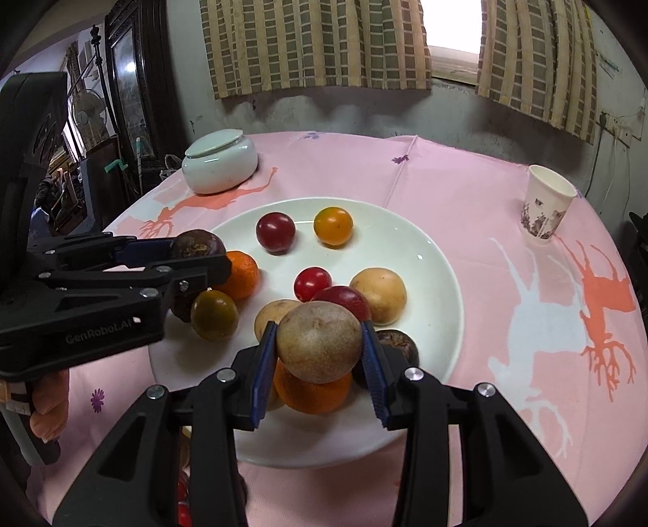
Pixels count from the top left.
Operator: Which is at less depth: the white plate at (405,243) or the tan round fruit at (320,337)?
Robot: the tan round fruit
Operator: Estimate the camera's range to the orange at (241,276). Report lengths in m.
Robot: 0.199 m
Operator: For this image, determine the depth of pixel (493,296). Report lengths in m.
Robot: 0.191 m
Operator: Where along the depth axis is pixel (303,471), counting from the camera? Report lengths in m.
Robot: 0.120 m
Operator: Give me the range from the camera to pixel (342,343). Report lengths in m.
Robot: 0.105 m
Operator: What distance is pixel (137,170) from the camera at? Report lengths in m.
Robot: 1.201 m
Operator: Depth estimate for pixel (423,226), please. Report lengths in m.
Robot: 0.264 m
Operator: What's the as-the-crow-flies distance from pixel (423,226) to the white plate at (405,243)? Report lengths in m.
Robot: 0.062 m
